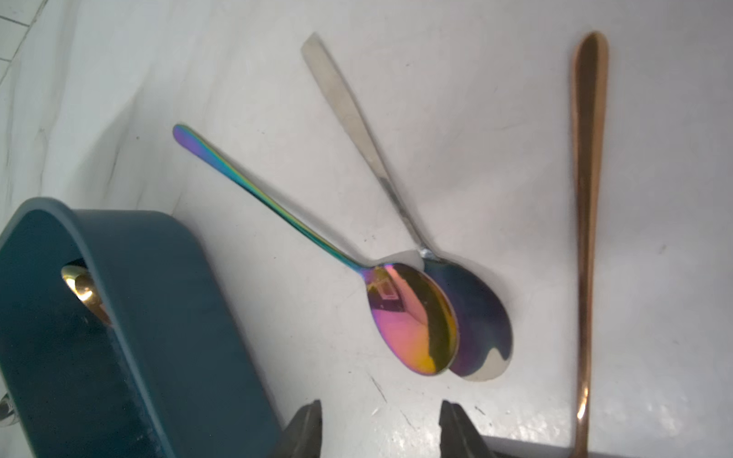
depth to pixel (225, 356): 0.18 m
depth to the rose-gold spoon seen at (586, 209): 0.11 m
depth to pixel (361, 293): 0.16 m
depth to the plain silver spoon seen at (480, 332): 0.12 m
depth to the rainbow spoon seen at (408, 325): 0.13 m
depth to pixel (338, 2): 0.15 m
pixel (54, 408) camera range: 0.22 m
